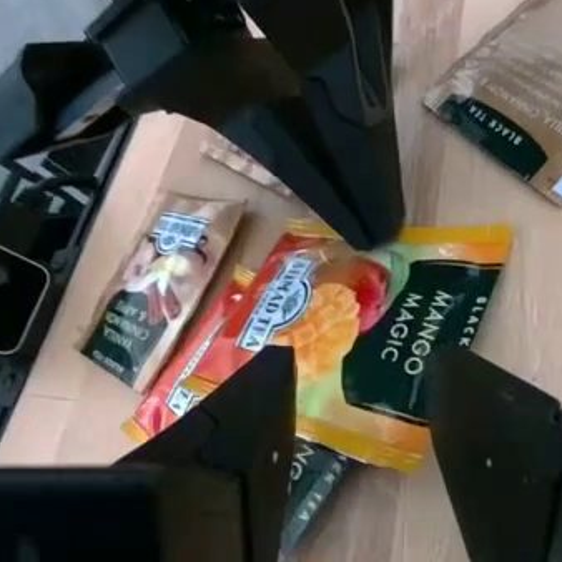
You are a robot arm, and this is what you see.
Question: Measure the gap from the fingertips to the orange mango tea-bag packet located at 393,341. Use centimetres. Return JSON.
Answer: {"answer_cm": 0.8}

